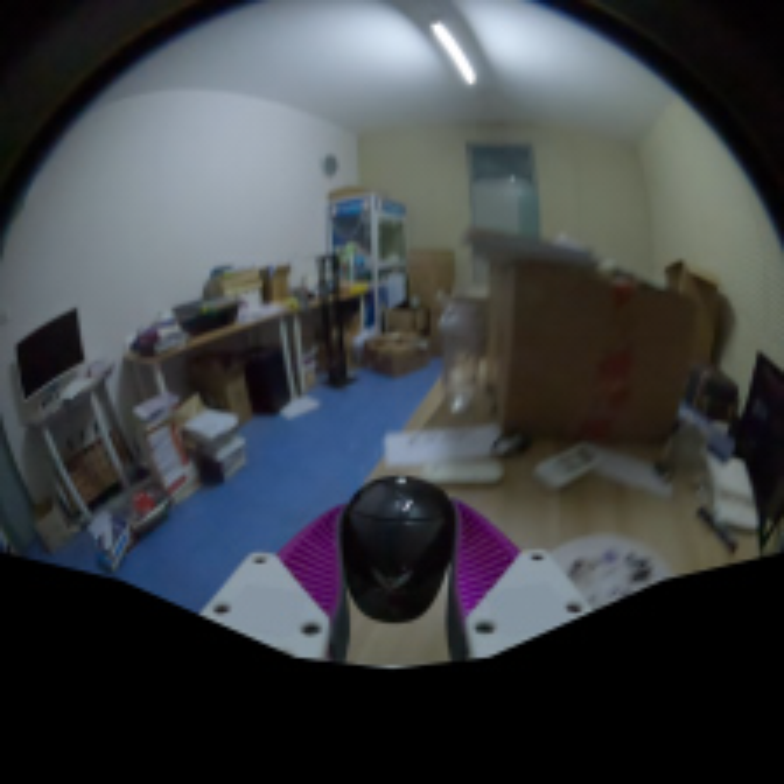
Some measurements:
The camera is 30.3 cm above the work surface.
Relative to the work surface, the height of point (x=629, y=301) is 27.8 cm.
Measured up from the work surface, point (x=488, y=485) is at 0.0 cm.
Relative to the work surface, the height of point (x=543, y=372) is 13.6 cm.
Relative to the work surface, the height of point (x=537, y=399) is 8.4 cm.
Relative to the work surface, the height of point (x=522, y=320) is 22.1 cm.
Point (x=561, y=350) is 17.7 cm above the work surface.
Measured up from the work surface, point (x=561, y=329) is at 21.3 cm.
